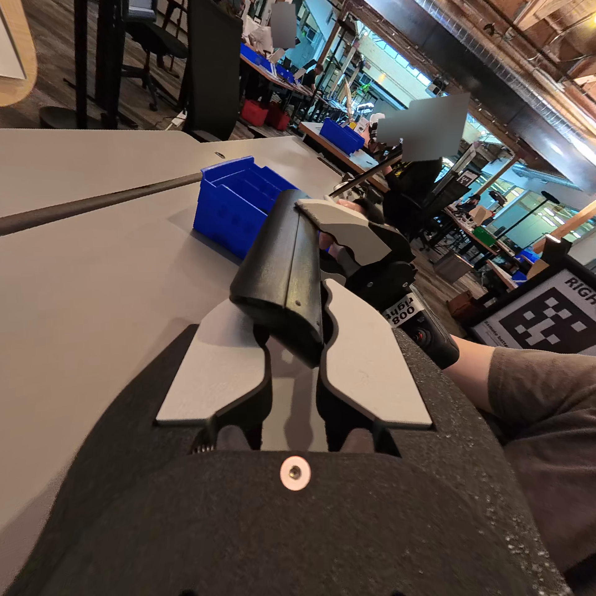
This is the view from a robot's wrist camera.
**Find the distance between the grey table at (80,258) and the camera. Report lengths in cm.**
28.7

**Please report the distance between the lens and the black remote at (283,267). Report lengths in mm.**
94

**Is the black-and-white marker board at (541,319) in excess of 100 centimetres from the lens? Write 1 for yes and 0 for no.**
0

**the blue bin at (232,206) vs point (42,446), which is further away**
blue bin at (232,206)

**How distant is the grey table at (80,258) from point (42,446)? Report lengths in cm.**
19.8

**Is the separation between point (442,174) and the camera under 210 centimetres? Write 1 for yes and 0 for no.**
0

